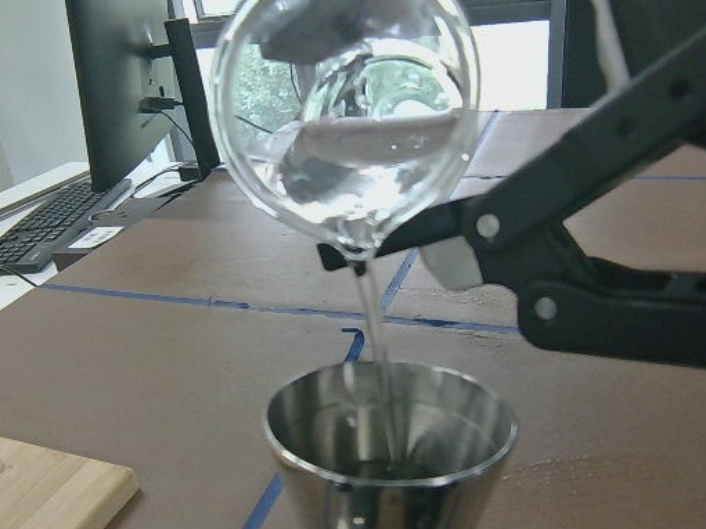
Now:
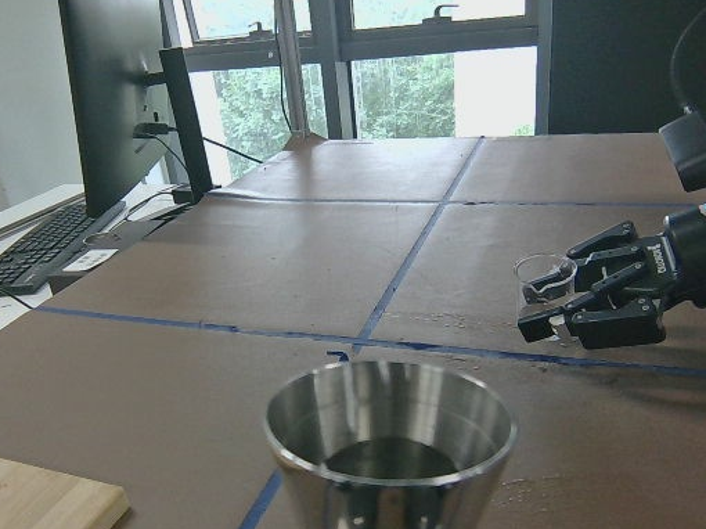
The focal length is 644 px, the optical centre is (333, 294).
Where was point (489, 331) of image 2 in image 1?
[510, 308]
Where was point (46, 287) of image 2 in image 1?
[51, 265]
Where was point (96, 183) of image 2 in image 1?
[101, 159]
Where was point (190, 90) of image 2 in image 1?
[196, 63]
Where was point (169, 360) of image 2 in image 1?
[178, 338]
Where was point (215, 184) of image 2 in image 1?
[222, 160]
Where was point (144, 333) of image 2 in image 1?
[152, 310]
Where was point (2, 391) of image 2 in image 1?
[6, 369]
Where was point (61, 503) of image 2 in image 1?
[68, 484]
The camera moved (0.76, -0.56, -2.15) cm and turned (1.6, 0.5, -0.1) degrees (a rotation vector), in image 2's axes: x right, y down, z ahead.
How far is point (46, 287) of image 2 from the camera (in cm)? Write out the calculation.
Match in image 1: (51, 265)
Lens distortion: small
With the camera's turn undone = (51, 265) rotated by (-1.6, -0.5, 0.1) degrees = (45, 282)
Shift in y = 282 − 287 = -5 px, too small to triangulate
Depth ≈ 104.1 cm
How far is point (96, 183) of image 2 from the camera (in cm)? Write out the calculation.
Match in image 1: (101, 159)
Lens distortion: small
With the camera's turn undone = (101, 159) rotated by (-1.6, -0.5, 0.1) degrees = (96, 177)
Shift in y = 177 − 183 = -6 px, too small to triangulate
Depth ≈ 91.1 cm
